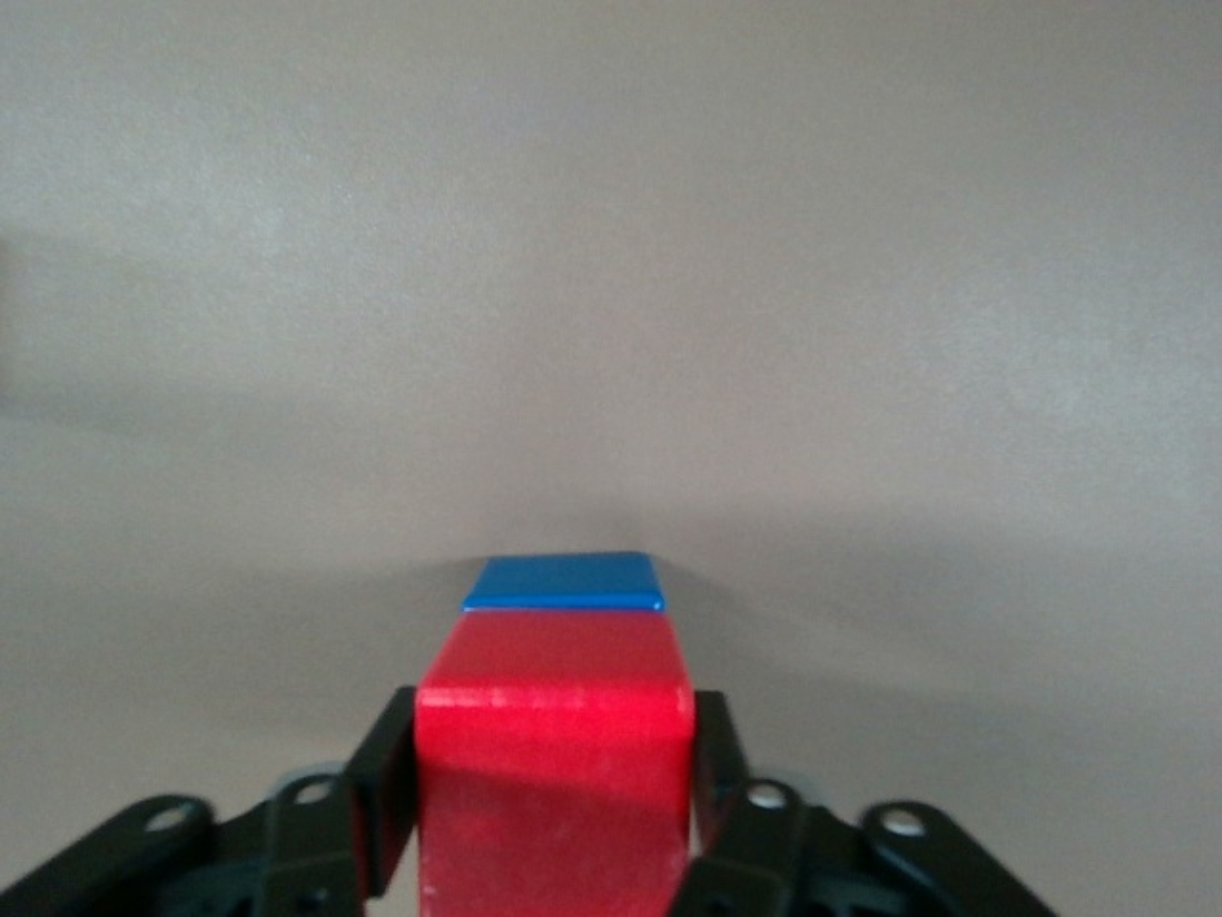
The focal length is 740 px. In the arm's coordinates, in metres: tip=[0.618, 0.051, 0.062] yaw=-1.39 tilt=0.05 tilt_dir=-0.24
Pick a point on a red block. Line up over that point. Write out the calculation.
Red block: pixel (554, 715)
Where the gripper would land: (567, 730)
Offset right in the picture ≈ -0.001 m
Offset up in the picture ≈ 0.015 m
Picture right, in the arm's axes = (cos(yaw), sin(yaw)) = (cos(-1.39), sin(-1.39)) = (0.180, -0.984)
Picture up, in the arm's axes = (-sin(yaw), cos(yaw)) = (0.984, 0.180)
Move = offset right × picture right + offset up × picture up = -0.001 × (0.180, -0.984) + 0.015 × (0.984, 0.180) = (0.015, 0.004) m
New position = tip + move = (0.618, 0.051) + (0.015, 0.004) = (0.633, 0.055) m
Length of the move = √(0.015² + 0.004²) = 0.016 m
Lined up to begin with (within 0.02 m)? 0.016 < 0.02, so yes
